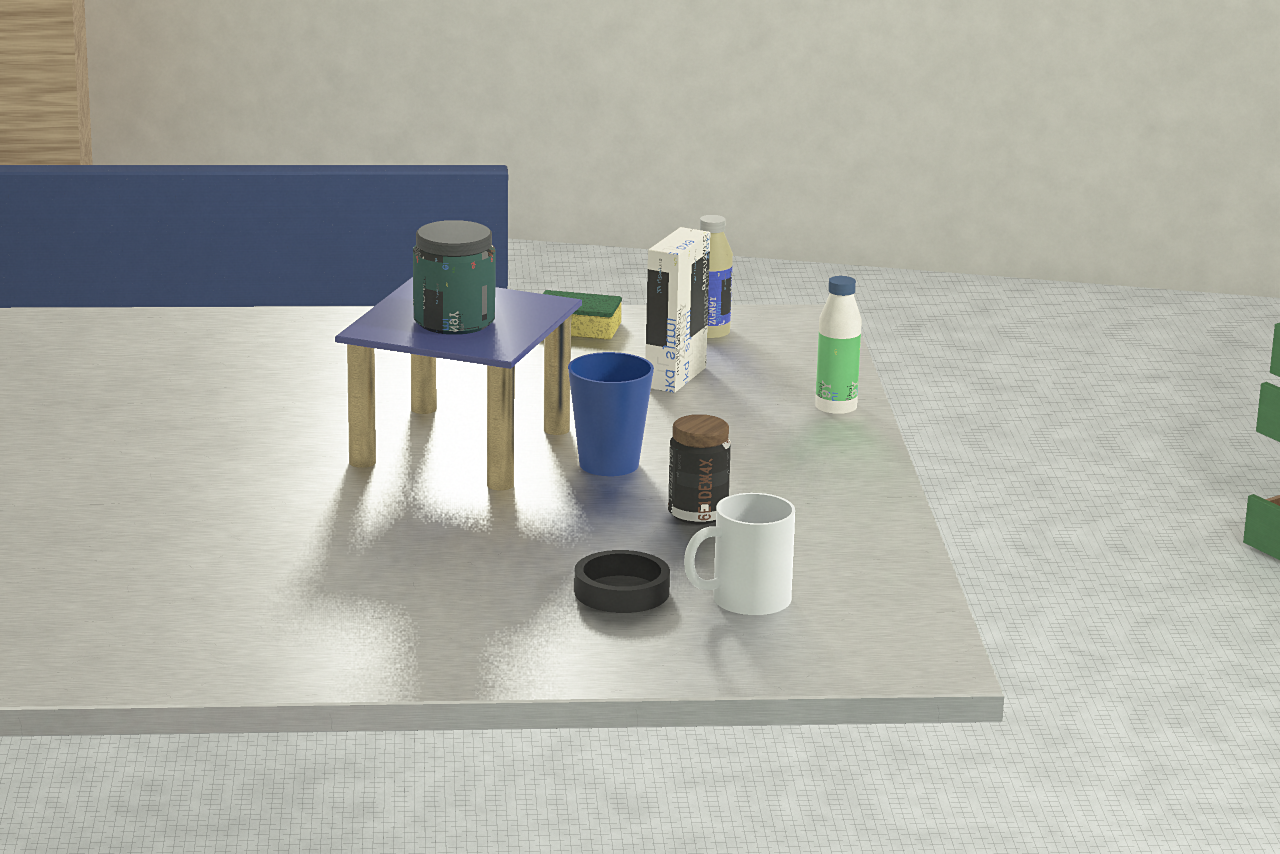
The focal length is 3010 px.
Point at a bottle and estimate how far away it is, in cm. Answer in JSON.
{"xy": [838, 349], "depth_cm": 335.8}
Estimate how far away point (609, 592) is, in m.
2.90
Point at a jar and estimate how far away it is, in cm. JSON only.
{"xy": [698, 467], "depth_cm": 306.7}
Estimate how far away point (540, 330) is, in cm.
318.8
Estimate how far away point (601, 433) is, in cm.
318.4
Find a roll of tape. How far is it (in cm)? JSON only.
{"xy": [619, 594], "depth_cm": 289.4}
